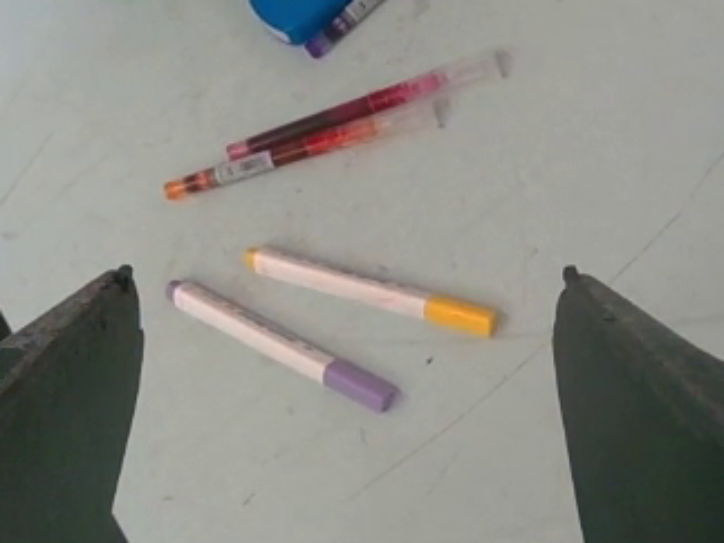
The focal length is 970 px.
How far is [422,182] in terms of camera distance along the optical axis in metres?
0.460

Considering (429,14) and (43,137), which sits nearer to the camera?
(429,14)

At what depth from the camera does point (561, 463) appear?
41.0 cm

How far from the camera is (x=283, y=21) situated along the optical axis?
1.585ft

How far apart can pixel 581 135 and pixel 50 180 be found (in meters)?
0.279

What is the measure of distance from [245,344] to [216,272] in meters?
0.042

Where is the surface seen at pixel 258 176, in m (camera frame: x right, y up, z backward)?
(-0.052, 0.048, -0.484)

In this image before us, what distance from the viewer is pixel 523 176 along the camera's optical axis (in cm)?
44.9

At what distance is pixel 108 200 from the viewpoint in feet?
1.652

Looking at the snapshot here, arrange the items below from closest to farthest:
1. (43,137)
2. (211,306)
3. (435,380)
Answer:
(435,380) → (211,306) → (43,137)

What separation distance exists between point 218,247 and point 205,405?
0.077 metres

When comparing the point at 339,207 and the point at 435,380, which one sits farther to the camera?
the point at 339,207

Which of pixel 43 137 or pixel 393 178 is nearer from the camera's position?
pixel 393 178

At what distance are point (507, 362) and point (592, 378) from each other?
0.303 meters

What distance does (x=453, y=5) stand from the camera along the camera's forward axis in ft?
1.588

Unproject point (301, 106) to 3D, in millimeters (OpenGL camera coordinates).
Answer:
(-31, 85, -489)

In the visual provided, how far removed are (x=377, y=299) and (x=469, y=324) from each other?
44 millimetres

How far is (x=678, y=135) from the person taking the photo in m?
0.435

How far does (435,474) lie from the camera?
0.422 meters

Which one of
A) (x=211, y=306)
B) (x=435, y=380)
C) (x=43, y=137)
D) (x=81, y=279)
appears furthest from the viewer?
(x=43, y=137)

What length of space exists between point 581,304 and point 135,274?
381 millimetres

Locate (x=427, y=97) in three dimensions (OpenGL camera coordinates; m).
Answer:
(0.032, 0.086, -0.472)

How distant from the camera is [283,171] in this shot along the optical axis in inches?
18.97
